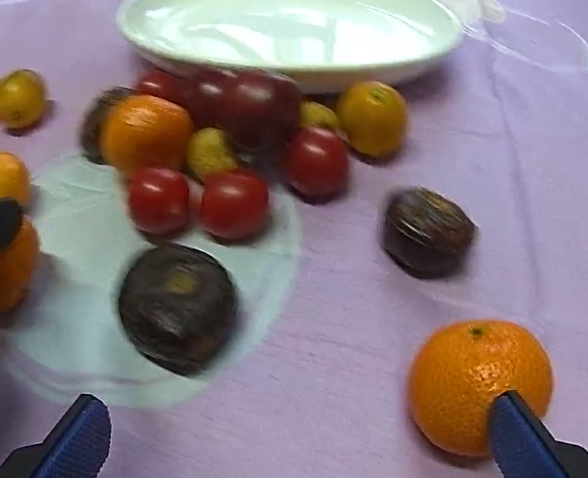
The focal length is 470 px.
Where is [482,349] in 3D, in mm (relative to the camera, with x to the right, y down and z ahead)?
(54, 31, 125)

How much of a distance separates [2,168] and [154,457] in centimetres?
14.8

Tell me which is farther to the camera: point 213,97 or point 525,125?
point 525,125

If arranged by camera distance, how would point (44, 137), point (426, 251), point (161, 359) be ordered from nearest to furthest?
point (161, 359), point (426, 251), point (44, 137)

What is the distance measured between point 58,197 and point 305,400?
0.526 feet

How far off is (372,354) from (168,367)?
0.239 feet

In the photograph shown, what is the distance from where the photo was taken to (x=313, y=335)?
16.8cm

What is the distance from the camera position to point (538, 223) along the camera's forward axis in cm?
21.3

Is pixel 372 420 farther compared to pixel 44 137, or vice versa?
pixel 44 137

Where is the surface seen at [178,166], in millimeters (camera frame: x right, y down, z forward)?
(-55, -35, 218)

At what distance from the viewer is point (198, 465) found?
0.133 meters

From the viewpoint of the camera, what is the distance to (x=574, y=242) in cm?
20.4

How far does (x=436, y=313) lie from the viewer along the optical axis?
0.576 ft

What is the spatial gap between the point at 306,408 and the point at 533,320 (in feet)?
0.330

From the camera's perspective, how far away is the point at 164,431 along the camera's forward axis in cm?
14.0

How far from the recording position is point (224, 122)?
205 mm

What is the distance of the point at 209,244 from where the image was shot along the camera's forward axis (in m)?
0.198

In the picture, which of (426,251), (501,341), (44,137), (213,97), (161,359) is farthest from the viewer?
(44,137)

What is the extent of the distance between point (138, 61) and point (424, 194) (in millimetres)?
240

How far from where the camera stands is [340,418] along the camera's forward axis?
145mm

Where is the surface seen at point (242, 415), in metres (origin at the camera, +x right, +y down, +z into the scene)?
(-0.017, 0.058, 0.146)

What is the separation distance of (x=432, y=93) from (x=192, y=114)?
164mm
